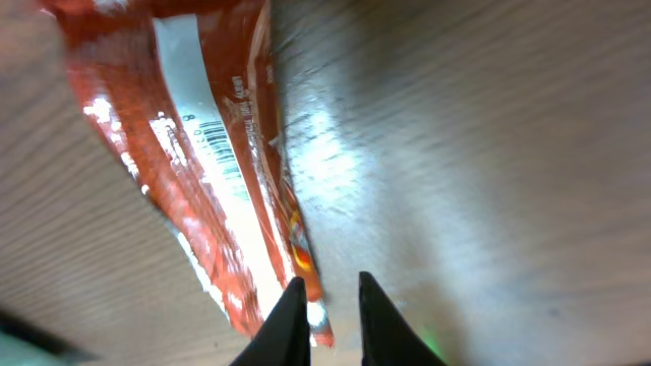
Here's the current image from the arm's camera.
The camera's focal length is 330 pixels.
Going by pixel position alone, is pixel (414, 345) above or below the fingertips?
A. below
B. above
A
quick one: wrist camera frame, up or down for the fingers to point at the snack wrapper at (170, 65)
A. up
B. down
A
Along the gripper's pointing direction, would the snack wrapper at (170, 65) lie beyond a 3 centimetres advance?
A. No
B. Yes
A
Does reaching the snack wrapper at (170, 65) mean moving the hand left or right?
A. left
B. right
A
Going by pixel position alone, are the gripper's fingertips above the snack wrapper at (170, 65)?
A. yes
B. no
B
